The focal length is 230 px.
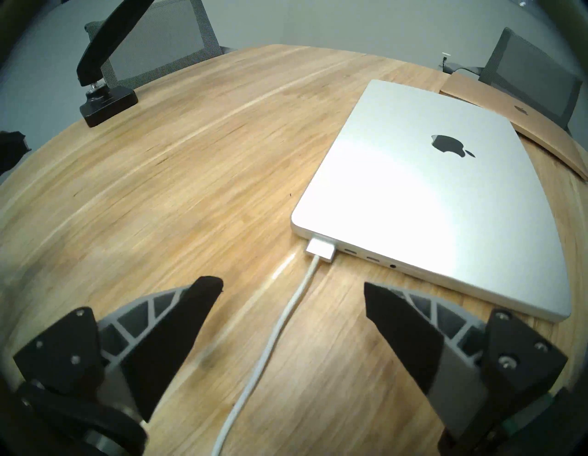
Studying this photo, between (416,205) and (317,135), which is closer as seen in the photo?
(416,205)

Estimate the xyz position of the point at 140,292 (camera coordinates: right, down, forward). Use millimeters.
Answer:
(-101, 46, 139)

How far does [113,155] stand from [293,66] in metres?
0.37

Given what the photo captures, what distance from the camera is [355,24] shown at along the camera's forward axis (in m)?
1.72

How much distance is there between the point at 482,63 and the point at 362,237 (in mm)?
2337

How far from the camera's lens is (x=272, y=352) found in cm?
11.7

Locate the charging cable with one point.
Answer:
[288, 310]

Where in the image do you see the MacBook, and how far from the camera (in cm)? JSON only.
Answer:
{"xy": [445, 203], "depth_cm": 15.9}

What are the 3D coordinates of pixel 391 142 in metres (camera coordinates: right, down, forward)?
(0.098, -0.079, 0.209)

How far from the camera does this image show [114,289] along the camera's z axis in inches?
5.52

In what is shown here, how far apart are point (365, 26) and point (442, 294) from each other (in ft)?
8.02

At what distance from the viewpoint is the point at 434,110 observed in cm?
25.7

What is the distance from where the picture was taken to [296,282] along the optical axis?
142 millimetres

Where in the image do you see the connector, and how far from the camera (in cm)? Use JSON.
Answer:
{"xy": [320, 249], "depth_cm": 14.4}

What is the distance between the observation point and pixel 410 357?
72mm

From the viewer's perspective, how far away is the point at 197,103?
32.6 cm

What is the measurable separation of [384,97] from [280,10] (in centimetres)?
229.8

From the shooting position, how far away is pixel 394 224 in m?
0.15

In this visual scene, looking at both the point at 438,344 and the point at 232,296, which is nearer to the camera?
the point at 438,344

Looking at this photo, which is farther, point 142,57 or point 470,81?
point 142,57
